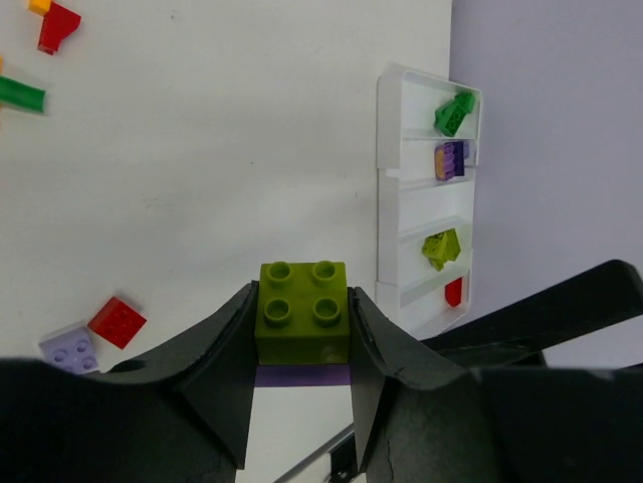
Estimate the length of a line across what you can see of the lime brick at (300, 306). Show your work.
Actual span ≈ 3.4 cm
Edge pixels: (300, 264), (302, 364)
Span in the image = √((302 − 300)² + (364 − 264)²) = 100 px
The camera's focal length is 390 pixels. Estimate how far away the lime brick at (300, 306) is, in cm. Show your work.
Distance from the camera = focal length × actual span / span in the image = 390 × 3.4 / 100 = 13.3 cm
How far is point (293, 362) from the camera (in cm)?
13.4
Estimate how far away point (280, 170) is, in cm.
45.6
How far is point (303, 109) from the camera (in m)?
0.468
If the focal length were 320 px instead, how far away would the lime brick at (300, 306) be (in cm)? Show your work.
Distance from the camera = focal length × actual span / span in the image = 320 × 3.4 / 100 = 10.9 cm
